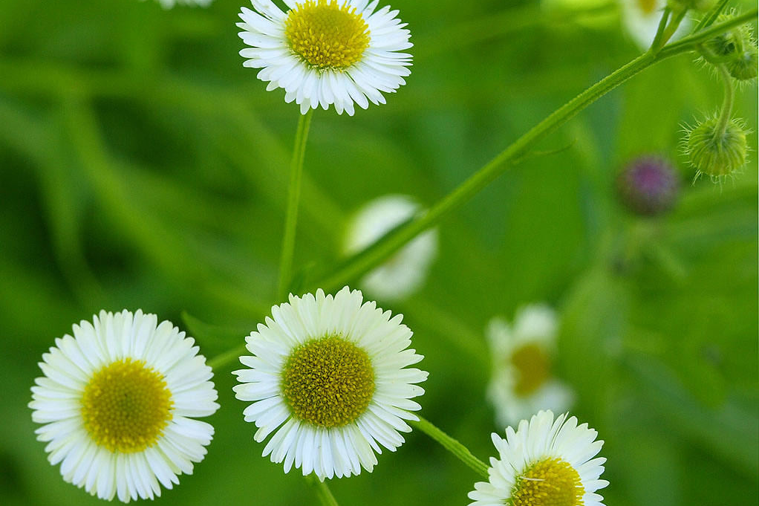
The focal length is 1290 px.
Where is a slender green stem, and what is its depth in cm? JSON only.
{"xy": [292, 204], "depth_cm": 12.0}
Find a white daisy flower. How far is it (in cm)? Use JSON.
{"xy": [330, 382], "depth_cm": 11.5}
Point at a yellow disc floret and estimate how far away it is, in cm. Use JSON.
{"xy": [126, 406], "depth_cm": 12.0}
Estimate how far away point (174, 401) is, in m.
0.119
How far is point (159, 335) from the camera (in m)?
0.118
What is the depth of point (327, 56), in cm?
11.7
